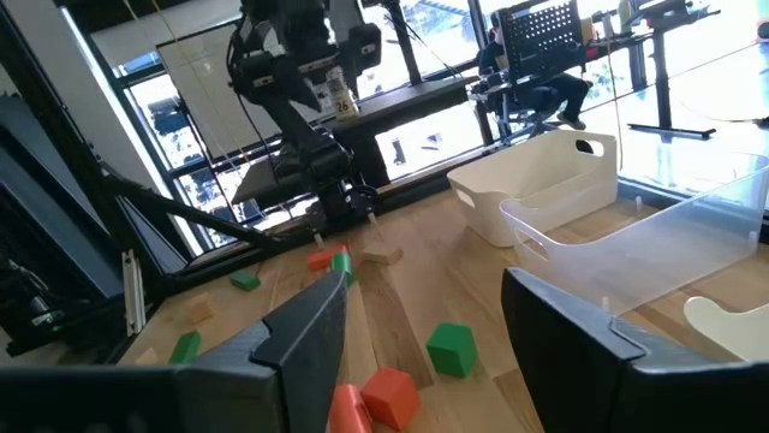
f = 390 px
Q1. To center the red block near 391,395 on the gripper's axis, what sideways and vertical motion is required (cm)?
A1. Left 1.1 centimetres; down 17.2 centimetres

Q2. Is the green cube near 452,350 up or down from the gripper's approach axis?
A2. Down

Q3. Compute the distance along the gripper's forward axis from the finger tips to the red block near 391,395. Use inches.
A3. 5.2 inches

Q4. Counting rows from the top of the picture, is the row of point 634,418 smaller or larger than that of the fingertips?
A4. Larger

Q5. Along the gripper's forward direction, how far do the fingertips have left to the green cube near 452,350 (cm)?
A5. 16.2 centimetres

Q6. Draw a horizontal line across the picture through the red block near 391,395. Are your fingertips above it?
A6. Yes

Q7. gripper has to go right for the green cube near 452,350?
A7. Yes

